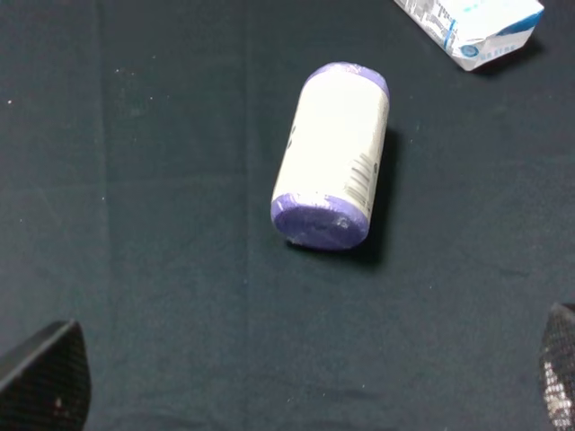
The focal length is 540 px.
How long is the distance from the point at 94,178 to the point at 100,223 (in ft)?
0.13

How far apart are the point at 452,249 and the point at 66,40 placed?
357mm

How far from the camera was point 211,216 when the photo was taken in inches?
15.36

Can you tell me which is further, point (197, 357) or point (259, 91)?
point (259, 91)

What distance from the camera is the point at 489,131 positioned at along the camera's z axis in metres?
0.43

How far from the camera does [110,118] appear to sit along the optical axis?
43.0cm

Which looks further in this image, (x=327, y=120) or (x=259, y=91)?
(x=259, y=91)

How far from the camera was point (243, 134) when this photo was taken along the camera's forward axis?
0.42 m

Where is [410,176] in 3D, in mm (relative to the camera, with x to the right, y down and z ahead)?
(92, -27, 407)

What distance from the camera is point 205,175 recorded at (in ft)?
1.33

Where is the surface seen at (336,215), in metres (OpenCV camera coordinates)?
(0.030, 0.002, 0.332)

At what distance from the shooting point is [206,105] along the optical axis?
43.7 cm

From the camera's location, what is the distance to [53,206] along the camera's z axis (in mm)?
394

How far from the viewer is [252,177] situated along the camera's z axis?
40.6 cm

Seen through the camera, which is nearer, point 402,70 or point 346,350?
point 346,350

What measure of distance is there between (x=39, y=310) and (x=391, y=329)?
8.96 inches

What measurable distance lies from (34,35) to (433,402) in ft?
1.40

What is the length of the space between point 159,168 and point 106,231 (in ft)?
0.20

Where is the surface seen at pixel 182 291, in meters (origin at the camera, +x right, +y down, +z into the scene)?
(-0.069, 0.053, 0.364)

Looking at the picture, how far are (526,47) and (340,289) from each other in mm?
274

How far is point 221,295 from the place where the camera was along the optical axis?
363 millimetres
